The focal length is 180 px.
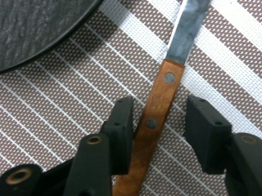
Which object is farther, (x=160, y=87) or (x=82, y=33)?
(x=82, y=33)

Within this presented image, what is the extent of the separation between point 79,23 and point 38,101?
0.06 metres

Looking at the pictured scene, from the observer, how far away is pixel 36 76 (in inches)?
4.65

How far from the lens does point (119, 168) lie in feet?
0.24

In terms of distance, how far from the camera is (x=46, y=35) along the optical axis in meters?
0.09

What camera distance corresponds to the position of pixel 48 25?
96 mm

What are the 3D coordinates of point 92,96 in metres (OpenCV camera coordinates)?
(-0.024, -0.001, 0.114)

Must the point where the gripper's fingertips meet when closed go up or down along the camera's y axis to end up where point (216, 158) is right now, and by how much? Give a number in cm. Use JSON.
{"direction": "down", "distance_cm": 1.8}

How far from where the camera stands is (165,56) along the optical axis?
9.5 cm

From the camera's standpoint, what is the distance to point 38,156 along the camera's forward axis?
0.12 m

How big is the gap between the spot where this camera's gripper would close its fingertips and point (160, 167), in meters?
0.04

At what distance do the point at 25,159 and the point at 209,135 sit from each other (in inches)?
4.73

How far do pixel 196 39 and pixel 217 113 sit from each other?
0.167 feet

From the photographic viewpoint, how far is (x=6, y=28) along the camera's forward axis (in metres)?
0.10

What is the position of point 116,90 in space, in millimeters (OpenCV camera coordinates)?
(-9, -5, 111)

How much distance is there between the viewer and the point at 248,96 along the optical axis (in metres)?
0.10

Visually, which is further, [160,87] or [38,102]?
[38,102]

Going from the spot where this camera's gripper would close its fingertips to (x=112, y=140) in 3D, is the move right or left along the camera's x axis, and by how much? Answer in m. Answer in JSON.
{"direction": "left", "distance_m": 0.027}

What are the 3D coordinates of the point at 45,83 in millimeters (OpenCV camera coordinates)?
(-54, -9, 117)

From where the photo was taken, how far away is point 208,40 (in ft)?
0.33

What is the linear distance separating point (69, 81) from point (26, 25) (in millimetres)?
38

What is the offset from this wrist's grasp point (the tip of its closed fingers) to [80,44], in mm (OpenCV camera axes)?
(-51, -40, 1)

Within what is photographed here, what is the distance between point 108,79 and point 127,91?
0.046 feet

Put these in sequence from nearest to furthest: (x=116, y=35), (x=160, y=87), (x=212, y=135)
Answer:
(x=212, y=135), (x=160, y=87), (x=116, y=35)

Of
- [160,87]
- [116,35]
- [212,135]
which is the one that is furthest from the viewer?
[116,35]

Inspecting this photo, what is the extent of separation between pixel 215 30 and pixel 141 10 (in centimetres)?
4.6

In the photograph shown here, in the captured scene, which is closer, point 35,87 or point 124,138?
point 124,138
